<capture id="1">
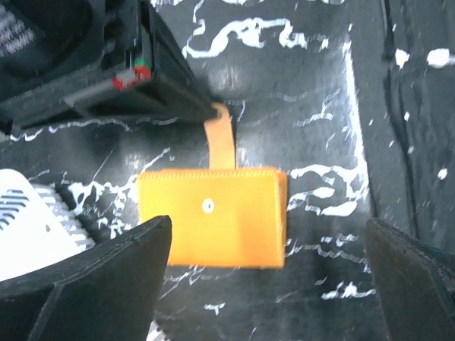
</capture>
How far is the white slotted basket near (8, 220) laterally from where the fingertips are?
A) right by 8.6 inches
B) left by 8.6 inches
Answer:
B
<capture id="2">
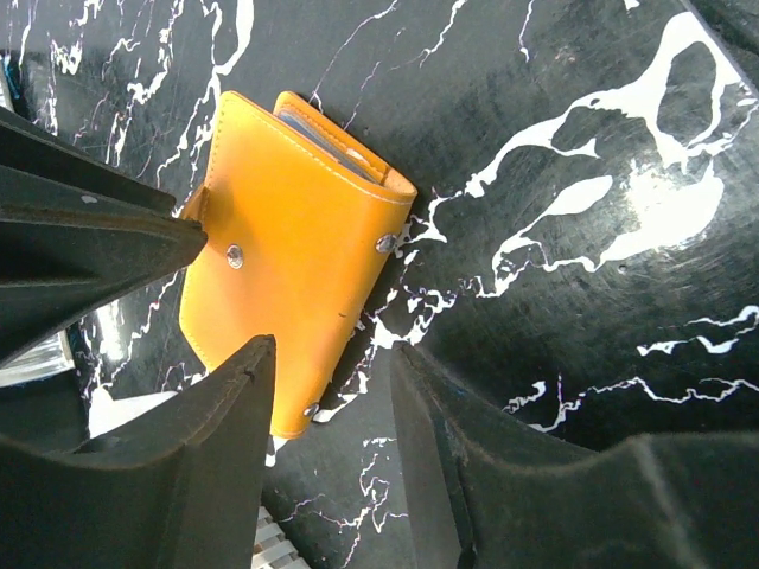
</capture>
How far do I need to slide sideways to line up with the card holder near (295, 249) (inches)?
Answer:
Left by 0.5 inches.
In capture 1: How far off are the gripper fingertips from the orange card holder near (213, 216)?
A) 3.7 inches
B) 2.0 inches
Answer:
A
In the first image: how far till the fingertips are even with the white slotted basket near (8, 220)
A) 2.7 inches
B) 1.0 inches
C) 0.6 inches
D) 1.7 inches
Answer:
A
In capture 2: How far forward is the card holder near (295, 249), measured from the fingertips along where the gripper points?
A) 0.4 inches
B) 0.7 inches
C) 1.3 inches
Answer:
C
